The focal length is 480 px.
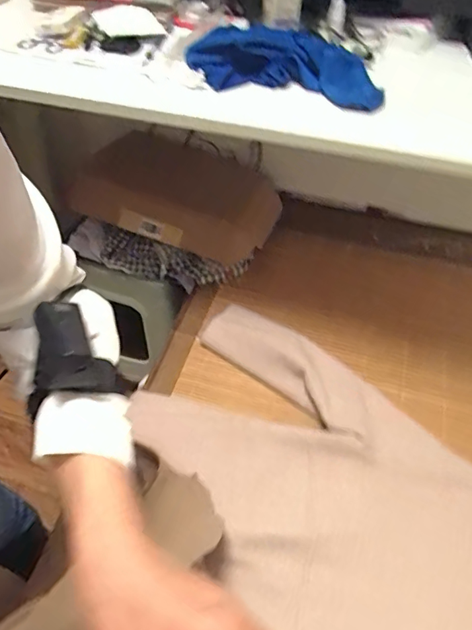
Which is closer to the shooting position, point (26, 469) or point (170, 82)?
point (170, 82)

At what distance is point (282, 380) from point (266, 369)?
0.033 meters

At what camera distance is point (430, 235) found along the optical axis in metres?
1.097

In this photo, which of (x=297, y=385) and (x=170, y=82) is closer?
(x=170, y=82)

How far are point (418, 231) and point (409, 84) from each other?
1.328 feet

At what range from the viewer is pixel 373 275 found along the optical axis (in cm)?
100.4

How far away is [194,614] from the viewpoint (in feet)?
0.770

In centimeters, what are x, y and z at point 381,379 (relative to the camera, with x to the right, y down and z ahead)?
(26.0, 11.6, 85.5)

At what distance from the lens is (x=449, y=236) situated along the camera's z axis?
1.080 meters

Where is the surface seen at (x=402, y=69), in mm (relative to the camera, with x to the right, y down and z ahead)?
(260, -384, 747)

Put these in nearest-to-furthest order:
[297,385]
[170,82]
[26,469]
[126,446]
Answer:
1. [126,446]
2. [170,82]
3. [297,385]
4. [26,469]

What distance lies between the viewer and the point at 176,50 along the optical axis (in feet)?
2.399

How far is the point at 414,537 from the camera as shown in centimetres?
66.3

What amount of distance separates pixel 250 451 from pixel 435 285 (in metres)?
0.551

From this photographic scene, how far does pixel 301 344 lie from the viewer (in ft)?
2.728

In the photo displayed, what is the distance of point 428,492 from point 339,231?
65.7 cm

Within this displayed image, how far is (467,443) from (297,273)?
1.487 feet

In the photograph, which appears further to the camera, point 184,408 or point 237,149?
point 237,149

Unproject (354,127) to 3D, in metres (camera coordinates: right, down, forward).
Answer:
(0.149, -0.237, 0.604)

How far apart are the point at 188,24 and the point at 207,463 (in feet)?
2.193

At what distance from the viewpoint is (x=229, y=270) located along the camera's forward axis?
0.982 metres

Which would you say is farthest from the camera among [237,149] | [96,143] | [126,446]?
[237,149]

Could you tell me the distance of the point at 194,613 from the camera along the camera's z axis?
0.771ft
